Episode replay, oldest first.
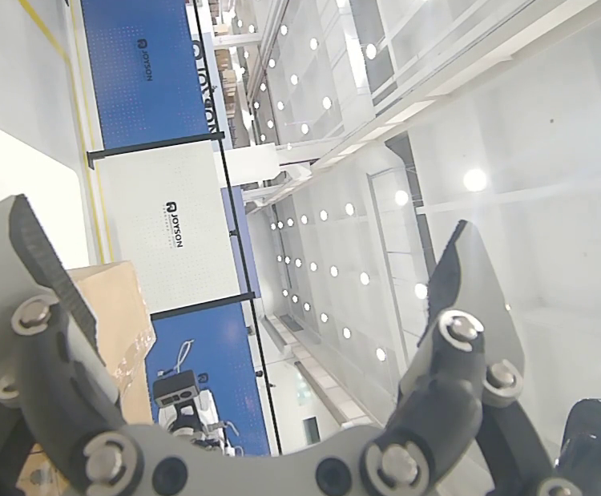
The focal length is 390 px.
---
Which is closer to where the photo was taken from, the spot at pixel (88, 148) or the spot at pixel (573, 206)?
The spot at pixel (88, 148).

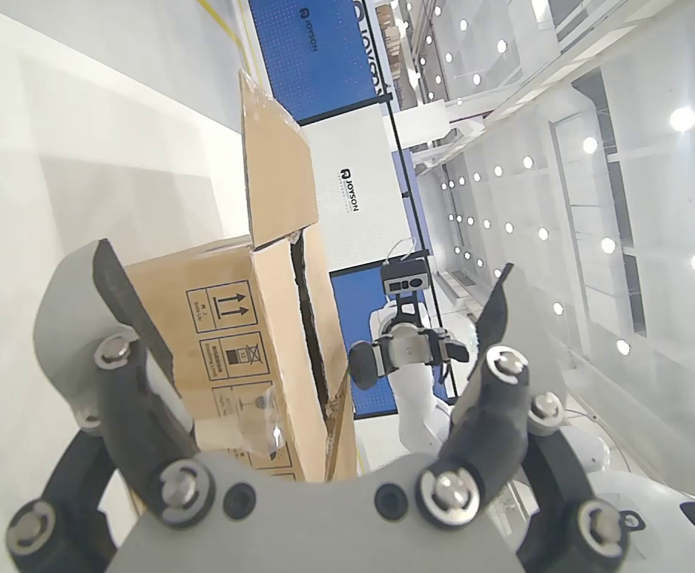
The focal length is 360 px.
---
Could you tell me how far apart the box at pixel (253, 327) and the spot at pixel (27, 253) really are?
Approx. 0.6 ft.

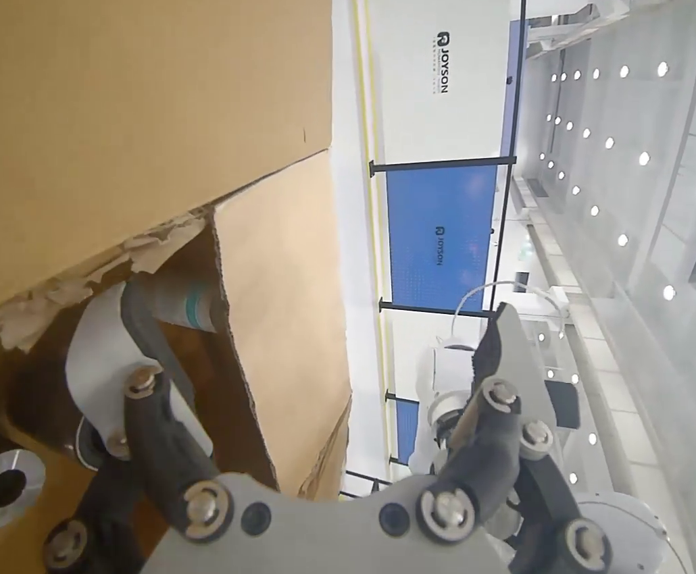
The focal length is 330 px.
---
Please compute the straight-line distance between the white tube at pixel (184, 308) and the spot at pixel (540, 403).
Approx. 0.7 ft.

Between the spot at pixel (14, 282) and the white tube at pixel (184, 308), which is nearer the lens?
The spot at pixel (14, 282).

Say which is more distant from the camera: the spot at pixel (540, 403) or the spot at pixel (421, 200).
The spot at pixel (421, 200).

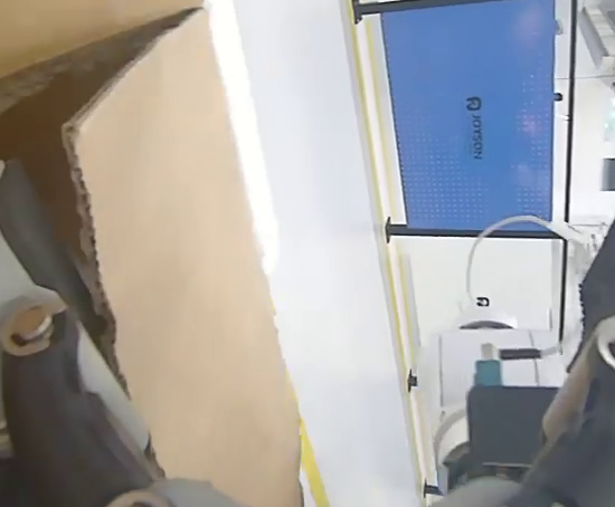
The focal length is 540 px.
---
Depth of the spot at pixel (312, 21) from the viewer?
Approx. 6.2 ft.

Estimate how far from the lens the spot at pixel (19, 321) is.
Approx. 0.3 ft.

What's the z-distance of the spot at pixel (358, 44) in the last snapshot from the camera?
Approx. 7.7 ft.

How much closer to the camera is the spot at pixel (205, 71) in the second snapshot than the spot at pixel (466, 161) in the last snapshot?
2.0 ft.

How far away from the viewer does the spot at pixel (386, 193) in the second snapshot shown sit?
Approx. 9.8 ft.

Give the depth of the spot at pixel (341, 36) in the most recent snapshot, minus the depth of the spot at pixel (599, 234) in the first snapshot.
-5.1 ft.

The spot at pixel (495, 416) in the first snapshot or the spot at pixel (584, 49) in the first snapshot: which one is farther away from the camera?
The spot at pixel (584, 49) in the first snapshot.

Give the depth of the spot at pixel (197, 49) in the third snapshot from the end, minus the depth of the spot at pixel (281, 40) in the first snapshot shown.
-16.6 ft.

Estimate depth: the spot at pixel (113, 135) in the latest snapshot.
Approx. 0.4 ft.

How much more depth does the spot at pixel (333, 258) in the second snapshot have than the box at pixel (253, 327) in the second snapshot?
Approx. 9.6 ft.

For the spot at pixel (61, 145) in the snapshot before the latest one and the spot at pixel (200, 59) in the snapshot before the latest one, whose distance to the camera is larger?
The spot at pixel (200, 59) in the snapshot before the latest one.

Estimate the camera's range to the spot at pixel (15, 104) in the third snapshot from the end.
Approx. 0.7 ft.

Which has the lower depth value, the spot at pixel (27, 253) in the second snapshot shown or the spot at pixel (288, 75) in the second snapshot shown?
The spot at pixel (27, 253) in the second snapshot shown.

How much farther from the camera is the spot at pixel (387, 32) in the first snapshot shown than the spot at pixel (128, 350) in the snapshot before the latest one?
16.2 ft.

